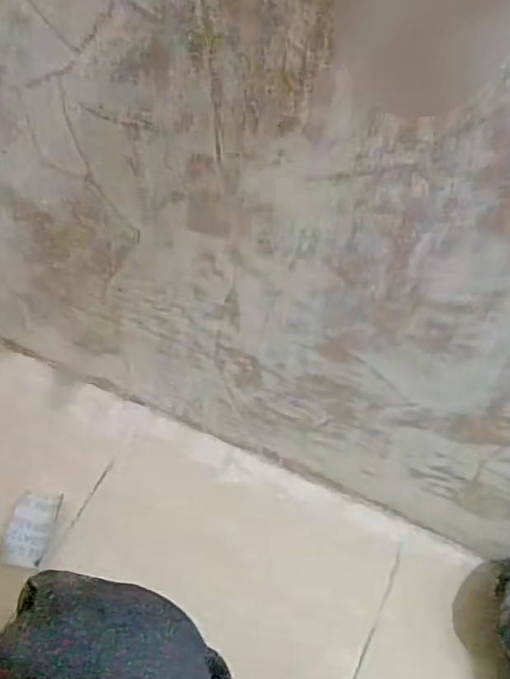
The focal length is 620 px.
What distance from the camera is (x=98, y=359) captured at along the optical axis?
86.7 cm

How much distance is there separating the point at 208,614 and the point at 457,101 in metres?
0.60

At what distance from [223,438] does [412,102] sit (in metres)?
0.51

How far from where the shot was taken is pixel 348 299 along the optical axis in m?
0.58

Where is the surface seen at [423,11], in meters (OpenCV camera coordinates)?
(0.093, -0.179, 0.405)

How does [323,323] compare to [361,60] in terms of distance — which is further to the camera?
[323,323]

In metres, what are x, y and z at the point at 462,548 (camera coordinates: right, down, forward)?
(0.267, 0.273, 0.786)

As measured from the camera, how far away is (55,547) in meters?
0.76

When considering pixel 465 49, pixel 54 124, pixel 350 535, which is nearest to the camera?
pixel 465 49

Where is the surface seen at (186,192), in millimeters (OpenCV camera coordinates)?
(-62, -123, 571)

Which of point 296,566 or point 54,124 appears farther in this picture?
point 296,566

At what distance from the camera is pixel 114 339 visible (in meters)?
0.80

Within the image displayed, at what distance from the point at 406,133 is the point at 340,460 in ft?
1.41

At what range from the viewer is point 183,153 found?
21.50 inches

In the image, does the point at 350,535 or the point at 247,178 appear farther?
the point at 350,535

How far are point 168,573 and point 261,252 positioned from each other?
0.44 m

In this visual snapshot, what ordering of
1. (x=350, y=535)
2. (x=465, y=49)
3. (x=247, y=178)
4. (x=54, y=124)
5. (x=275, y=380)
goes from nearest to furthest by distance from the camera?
(x=465, y=49)
(x=247, y=178)
(x=54, y=124)
(x=275, y=380)
(x=350, y=535)

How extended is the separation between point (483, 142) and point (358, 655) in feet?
1.88

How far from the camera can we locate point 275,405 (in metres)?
0.75

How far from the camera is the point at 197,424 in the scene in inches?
34.02

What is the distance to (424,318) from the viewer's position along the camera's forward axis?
562mm

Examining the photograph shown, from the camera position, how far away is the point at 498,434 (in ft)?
2.03

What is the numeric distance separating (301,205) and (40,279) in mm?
393
